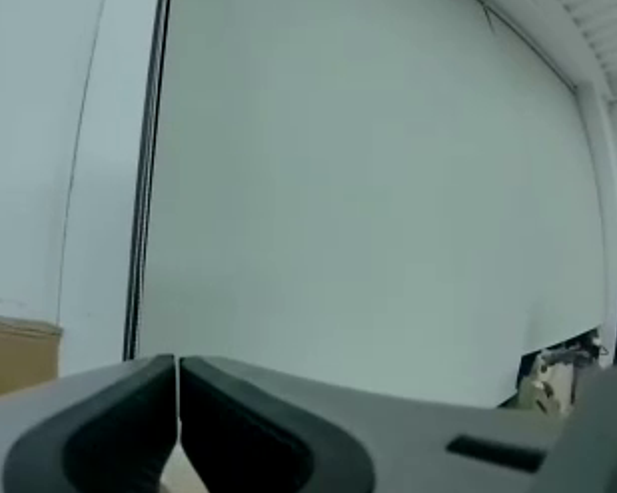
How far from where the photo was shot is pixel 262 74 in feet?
2.398

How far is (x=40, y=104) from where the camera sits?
0.297 metres

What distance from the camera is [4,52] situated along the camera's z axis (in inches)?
9.96

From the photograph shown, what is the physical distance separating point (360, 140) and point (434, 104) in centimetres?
45.9

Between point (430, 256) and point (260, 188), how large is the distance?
2.058ft

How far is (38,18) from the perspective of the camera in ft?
0.925

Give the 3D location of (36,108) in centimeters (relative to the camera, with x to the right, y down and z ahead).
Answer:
(-39.2, -21.4, 29.4)

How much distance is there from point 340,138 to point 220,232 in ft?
1.460

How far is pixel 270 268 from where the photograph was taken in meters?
0.720

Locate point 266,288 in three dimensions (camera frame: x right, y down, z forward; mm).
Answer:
(-94, 99, 713)

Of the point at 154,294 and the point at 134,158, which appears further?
the point at 154,294

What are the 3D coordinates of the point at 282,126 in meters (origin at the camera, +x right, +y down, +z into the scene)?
(-0.053, -0.306, 0.753)

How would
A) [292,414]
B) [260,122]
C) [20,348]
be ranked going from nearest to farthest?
1. [292,414]
2. [20,348]
3. [260,122]

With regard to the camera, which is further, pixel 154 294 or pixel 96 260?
pixel 154 294

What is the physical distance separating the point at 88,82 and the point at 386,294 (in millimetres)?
895

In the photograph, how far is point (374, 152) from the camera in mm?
923

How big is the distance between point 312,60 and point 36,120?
2.528 ft

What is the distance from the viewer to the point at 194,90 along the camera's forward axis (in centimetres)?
62.5

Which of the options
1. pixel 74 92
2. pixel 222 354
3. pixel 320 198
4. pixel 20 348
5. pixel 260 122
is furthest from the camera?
pixel 320 198

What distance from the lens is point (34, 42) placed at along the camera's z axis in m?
0.283

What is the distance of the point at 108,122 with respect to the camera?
1.116 feet

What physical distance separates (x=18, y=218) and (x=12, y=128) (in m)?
0.149

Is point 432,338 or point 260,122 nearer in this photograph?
point 260,122
